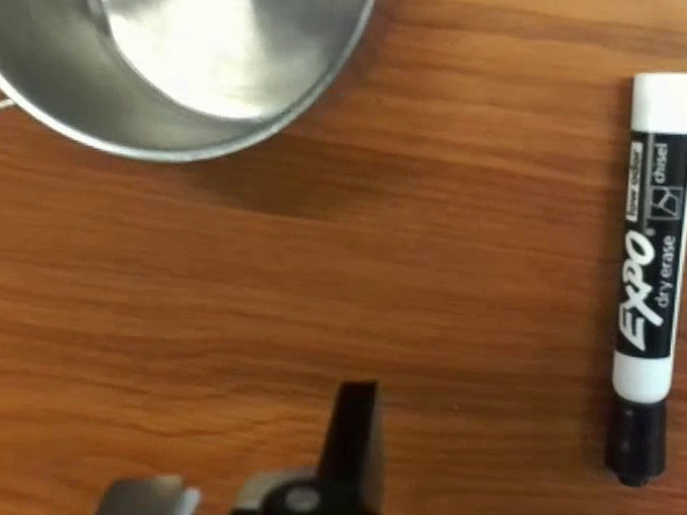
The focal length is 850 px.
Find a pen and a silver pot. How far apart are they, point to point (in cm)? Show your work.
Pen: pixel (666, 91), depth ~ 22.9 cm
Silver pot: pixel (159, 9), depth ~ 24.3 cm
Gap in the image plane ~ 14.4 cm
Depth gap = 24.3 - 22.9 = 1.4 cm
Total distance = sqrt(gap in the image plane**2 + depth gap**2) = sqrt(14.4**2 + 1.4**2) = 14.5 cm
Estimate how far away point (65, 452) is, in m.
0.285
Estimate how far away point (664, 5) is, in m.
0.238
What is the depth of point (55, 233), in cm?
26.5
